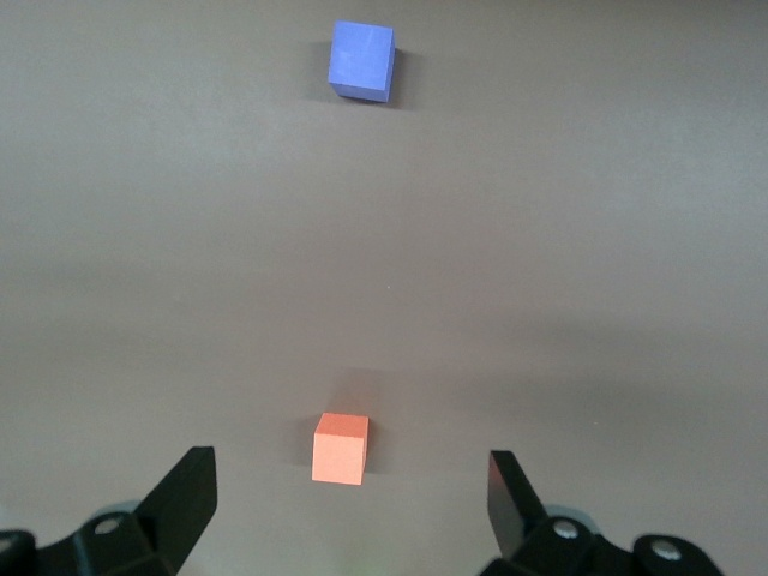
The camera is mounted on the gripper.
gripper tip distance to the orange block @ [340, 449] - 42.0 cm
gripper advance to level with the blue block @ [364, 47] - 33.4 cm
